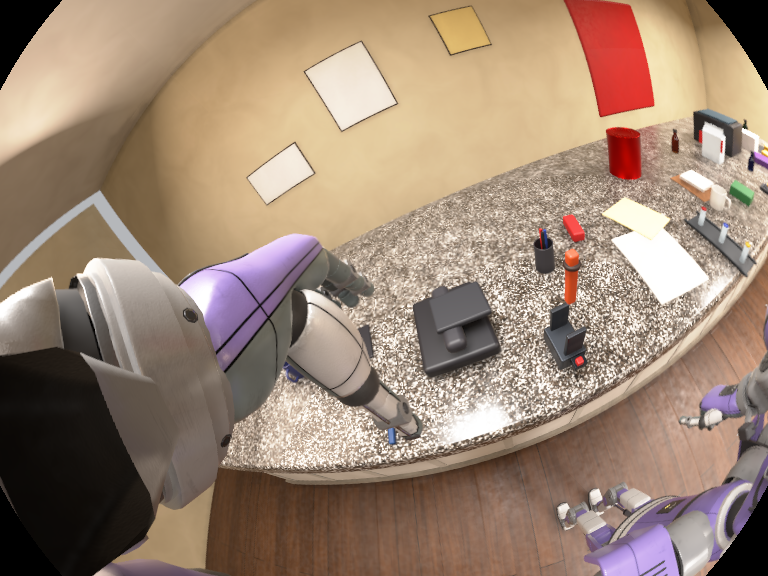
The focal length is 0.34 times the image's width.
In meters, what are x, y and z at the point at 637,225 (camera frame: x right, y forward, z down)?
(0.936, 0.614, -0.231)

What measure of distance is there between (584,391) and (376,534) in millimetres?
1664

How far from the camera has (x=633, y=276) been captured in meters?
0.54

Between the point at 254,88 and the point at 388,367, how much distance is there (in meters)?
1.98

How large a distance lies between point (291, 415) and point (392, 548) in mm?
1297

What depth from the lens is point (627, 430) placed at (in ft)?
2.97

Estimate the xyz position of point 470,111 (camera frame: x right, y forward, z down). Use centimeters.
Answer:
(62.9, 151.7, -128.3)

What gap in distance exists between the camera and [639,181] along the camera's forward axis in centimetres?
73.8

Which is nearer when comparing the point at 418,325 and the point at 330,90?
the point at 418,325

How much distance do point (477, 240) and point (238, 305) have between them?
107.0cm

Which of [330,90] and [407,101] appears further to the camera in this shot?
[407,101]

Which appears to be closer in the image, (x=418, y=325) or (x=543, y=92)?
(x=418, y=325)

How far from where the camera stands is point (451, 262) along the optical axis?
100.3cm

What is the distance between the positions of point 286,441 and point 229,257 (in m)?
2.03

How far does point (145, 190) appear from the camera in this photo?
5.306 ft

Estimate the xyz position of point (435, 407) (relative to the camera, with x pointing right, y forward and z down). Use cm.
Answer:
(13.5, 62.5, 31.4)

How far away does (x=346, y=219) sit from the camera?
2052 millimetres

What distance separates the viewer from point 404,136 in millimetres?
1647

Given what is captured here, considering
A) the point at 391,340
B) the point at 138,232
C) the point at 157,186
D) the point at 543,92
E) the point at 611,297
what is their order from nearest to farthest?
1. the point at 611,297
2. the point at 391,340
3. the point at 543,92
4. the point at 157,186
5. the point at 138,232

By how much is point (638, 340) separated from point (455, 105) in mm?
1794

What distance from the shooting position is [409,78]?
1.37m

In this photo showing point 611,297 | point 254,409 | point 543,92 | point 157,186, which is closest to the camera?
point 254,409

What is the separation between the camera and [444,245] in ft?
3.62
